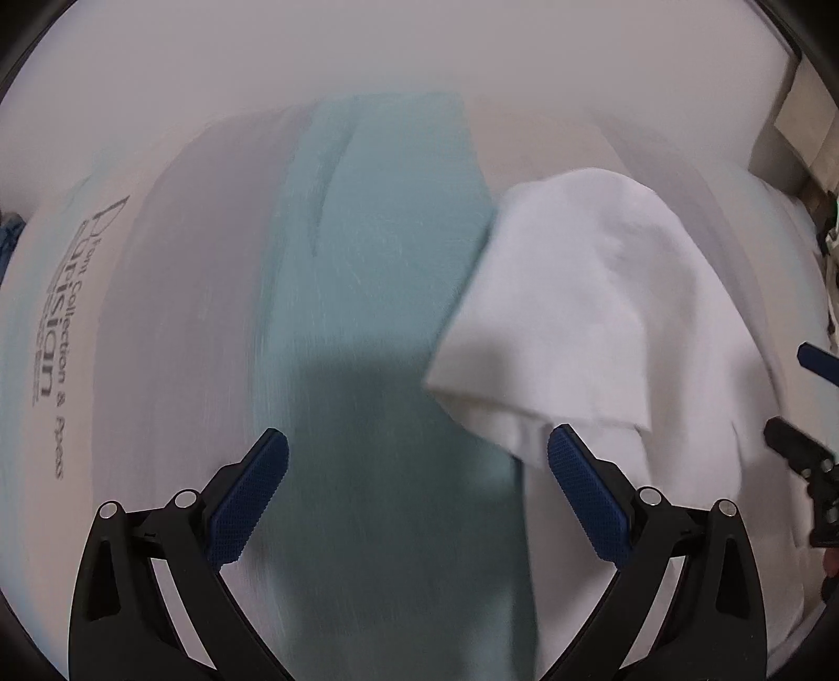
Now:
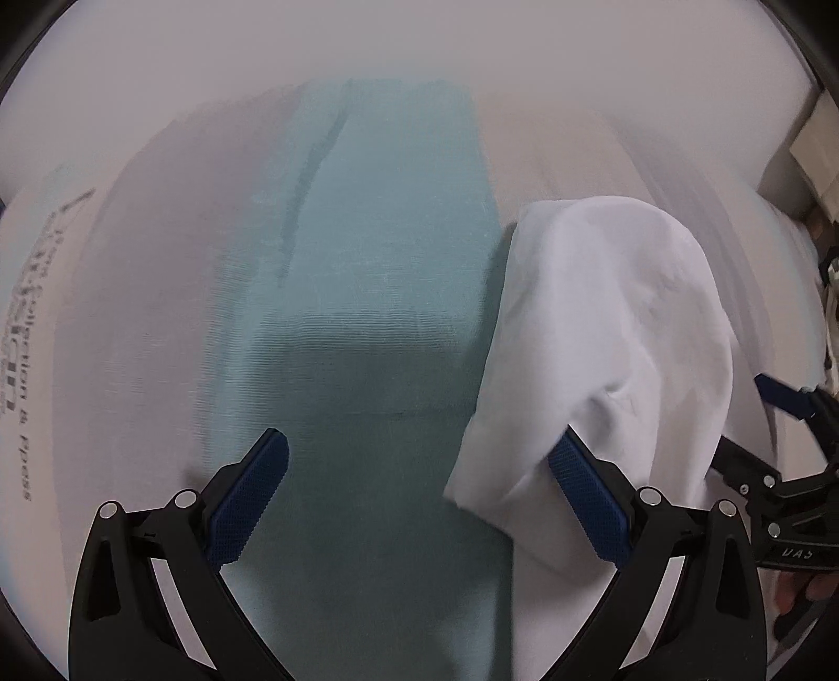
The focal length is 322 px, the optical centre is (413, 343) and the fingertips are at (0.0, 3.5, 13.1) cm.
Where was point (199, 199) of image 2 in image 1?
[230, 206]
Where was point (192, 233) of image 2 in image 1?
[226, 234]
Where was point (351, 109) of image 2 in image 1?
[359, 120]
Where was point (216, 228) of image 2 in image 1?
[247, 229]
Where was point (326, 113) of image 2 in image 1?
[338, 125]
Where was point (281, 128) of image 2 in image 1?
[299, 140]
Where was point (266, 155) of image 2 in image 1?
[287, 166]
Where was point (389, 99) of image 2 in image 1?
[392, 109]
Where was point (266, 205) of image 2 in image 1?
[288, 208]
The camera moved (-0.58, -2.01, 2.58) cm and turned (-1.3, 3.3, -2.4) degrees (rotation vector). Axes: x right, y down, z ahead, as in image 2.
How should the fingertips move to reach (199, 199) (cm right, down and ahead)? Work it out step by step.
Same point in image 1: (230, 206)
Lens distortion: large, but it has little effect on this depth
Corrected for the turn = (230, 206) rotated by (1.3, -3.3, 2.4) degrees = (209, 184)
Shift in y = 184 - 199 = -15 px
Pixels from centre = 184 - 343 = -159 px
Depth = (focal length * move down - pixels from centre * move ahead) / shift = (322 * (-2.01) - (-159) * 2.58) / (-15) = (-647.22 - (-410.22)) / (-15) = -237 / (-15) = 15.8 cm
Right of the camera ≈ -13.8 cm
Down from the camera ≈ -9.3 cm
From the fingertips = (right, down, depth) - fingertips = (-13.8, -9.3, 15.8) - (0.0, 3.5, 13.1) = (-13.8, -12.8, 2.7) cm
Between the fingers? no
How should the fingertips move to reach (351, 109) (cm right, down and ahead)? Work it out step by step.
Same point in image 1: (359, 120)
Lens distortion: too large to triangulate
Estimated depth ≈ 18.4 cm
Right of the camera ≈ -4.5 cm
Down from the camera ≈ -17.0 cm
From the fingertips = (right, down, depth) - fingertips = (-4.5, -17.0, 18.4) - (0.0, 3.5, 13.1) = (-4.5, -20.5, 5.3) cm
Between the fingers? no
